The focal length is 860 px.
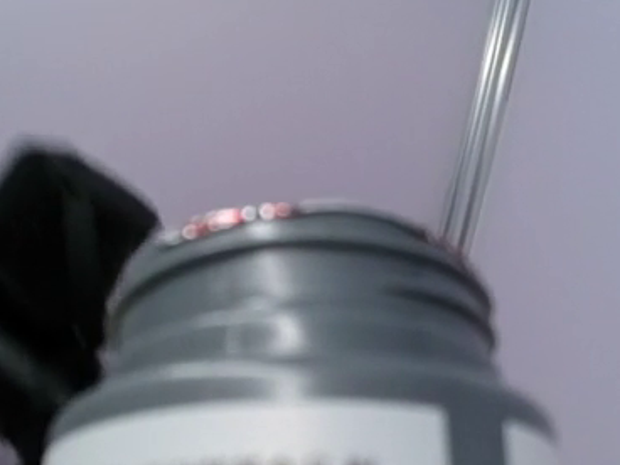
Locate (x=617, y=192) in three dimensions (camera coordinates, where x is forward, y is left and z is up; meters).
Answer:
(0.831, -0.305, 0.041)

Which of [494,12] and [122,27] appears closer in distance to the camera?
[122,27]

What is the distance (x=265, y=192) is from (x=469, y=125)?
0.888 ft

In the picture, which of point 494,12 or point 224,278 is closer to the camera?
point 224,278

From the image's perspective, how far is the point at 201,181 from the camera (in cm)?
85.9

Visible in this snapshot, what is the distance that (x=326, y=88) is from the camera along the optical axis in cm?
91.1

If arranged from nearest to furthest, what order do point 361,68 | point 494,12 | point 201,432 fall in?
point 201,432
point 361,68
point 494,12

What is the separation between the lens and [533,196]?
932mm

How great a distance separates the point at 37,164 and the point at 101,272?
5.4cm

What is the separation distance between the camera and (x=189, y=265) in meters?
0.078

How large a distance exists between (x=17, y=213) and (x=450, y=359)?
0.314 m

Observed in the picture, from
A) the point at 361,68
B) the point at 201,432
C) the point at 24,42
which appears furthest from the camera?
the point at 361,68

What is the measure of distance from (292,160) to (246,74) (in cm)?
10.4

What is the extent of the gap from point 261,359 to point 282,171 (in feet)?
2.750

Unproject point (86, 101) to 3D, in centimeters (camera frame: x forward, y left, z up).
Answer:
(78.8, 20.8, 12.3)

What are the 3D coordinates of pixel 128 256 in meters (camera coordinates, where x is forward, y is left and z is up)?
(0.352, 0.075, -0.010)

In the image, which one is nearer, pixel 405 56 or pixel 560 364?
pixel 560 364

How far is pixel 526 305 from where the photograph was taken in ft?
2.990

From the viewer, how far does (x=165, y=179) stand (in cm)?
83.9

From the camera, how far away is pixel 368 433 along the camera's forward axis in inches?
2.41

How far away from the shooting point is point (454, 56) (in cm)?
98.7

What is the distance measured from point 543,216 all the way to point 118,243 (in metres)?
0.654

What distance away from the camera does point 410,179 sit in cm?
98.5
